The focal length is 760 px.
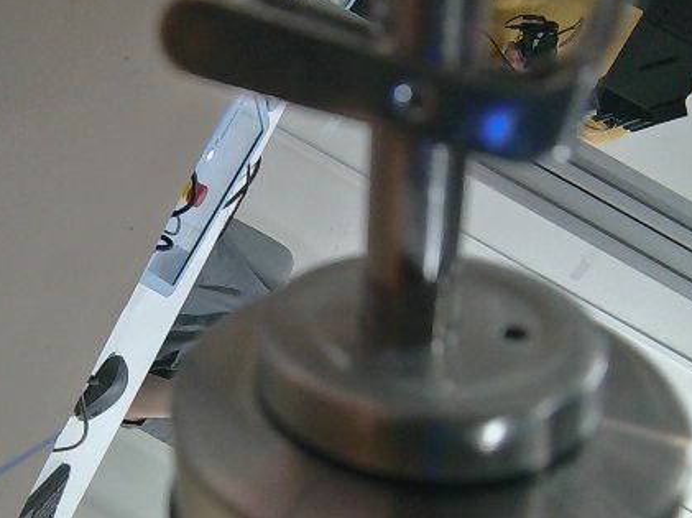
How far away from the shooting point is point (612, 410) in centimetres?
12.5

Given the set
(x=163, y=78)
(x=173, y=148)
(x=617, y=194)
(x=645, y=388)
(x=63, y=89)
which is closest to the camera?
(x=645, y=388)

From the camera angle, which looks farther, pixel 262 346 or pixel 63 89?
pixel 63 89

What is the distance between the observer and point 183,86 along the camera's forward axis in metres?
0.517

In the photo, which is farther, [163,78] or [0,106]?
[163,78]

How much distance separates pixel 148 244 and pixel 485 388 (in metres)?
0.546

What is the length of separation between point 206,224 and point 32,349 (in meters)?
0.605

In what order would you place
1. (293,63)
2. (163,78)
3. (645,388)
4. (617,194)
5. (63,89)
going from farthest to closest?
(617,194) → (163,78) → (63,89) → (645,388) → (293,63)

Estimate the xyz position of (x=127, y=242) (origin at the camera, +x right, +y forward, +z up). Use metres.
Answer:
(-0.167, 0.573, 0.013)

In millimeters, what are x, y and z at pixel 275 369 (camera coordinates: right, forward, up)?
(-11, 112, -16)

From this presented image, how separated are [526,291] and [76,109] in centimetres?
31.6

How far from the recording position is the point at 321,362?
111mm

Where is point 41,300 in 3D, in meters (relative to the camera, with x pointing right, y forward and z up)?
(-0.194, 0.475, -0.026)

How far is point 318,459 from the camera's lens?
0.107m

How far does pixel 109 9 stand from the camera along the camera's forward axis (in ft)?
1.214

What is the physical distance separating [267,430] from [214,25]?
58mm

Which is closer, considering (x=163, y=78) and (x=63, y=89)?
(x=63, y=89)

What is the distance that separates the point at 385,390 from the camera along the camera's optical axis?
10.6 cm

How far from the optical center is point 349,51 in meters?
0.103

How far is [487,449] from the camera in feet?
0.339

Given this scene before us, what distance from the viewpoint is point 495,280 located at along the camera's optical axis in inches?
5.49

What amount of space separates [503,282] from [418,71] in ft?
0.169

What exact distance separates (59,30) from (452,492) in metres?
0.305
